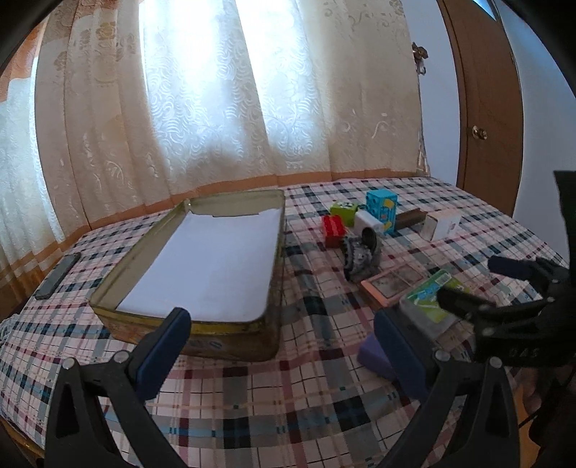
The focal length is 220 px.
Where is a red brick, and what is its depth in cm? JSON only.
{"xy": [334, 225], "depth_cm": 31.5}
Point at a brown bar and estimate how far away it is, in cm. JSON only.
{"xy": [410, 217], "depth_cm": 32.6}
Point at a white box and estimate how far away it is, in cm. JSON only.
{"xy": [442, 223], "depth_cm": 26.3}
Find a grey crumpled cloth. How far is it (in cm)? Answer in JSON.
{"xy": [360, 257], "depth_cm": 22.2}
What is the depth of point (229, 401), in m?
0.132
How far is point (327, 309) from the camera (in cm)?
20.7
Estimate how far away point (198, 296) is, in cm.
22.9
